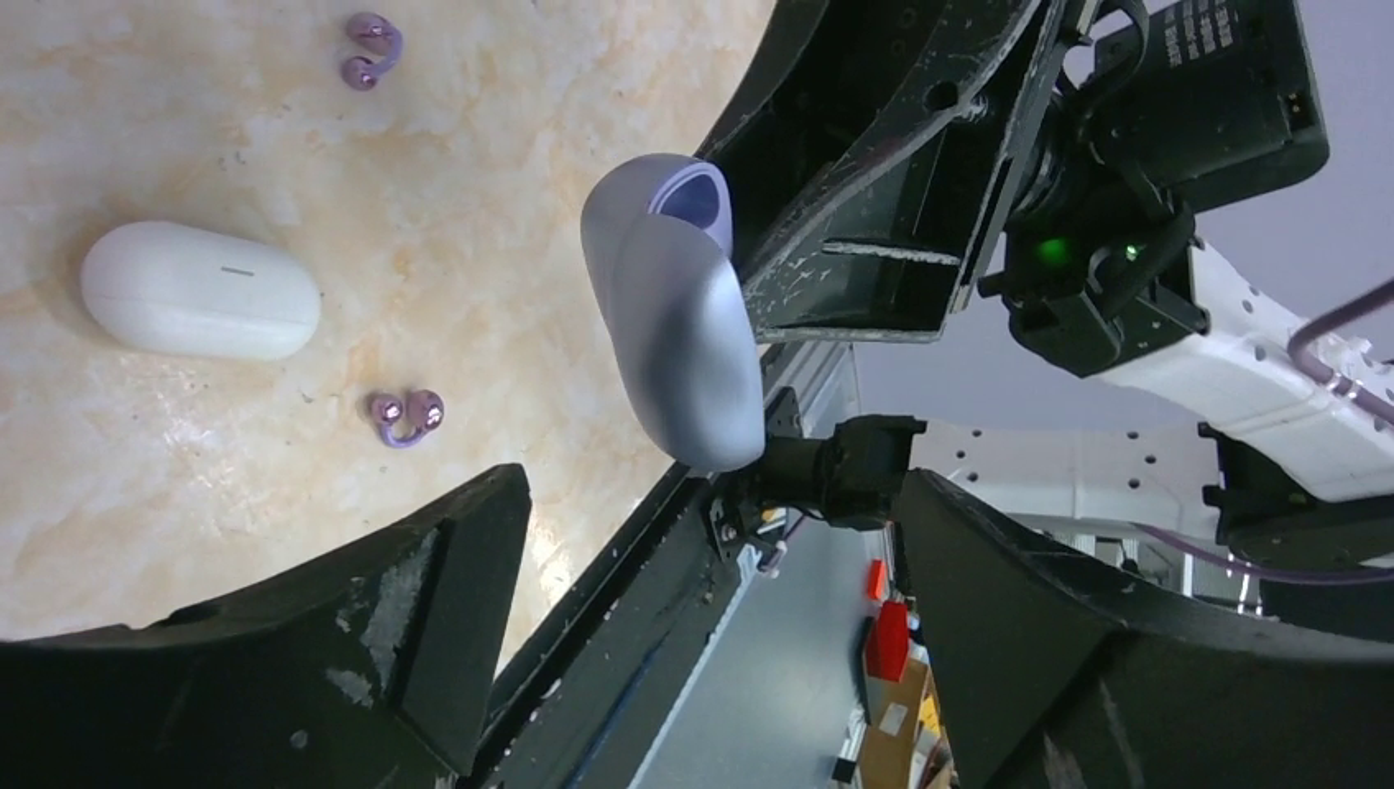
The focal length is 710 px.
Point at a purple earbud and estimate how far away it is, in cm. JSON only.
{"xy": [423, 410], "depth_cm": 30.7}
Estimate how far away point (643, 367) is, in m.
0.13
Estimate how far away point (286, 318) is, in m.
0.24
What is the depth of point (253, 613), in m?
0.07
